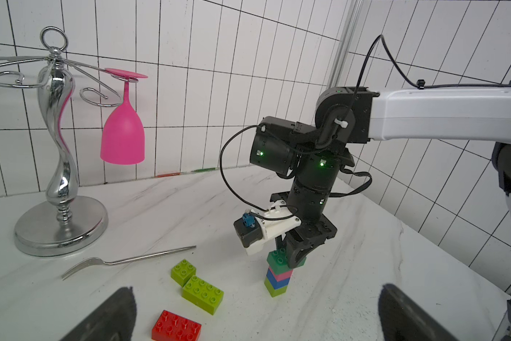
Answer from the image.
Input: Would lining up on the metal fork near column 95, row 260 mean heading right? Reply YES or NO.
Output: NO
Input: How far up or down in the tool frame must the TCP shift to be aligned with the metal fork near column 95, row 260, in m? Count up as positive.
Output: -0.257
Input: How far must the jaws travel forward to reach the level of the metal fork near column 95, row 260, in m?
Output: 0.243
